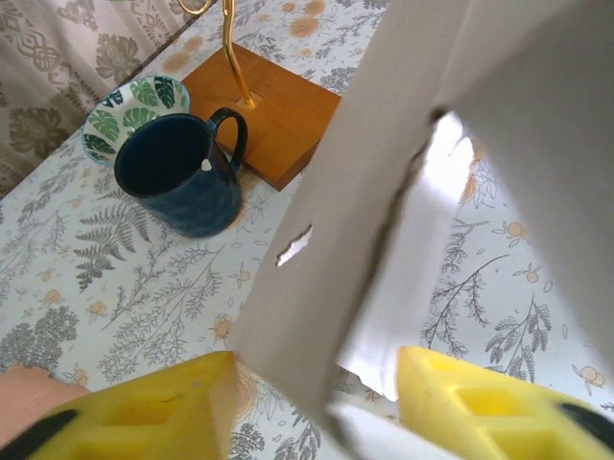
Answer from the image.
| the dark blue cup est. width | 10.4 cm. |
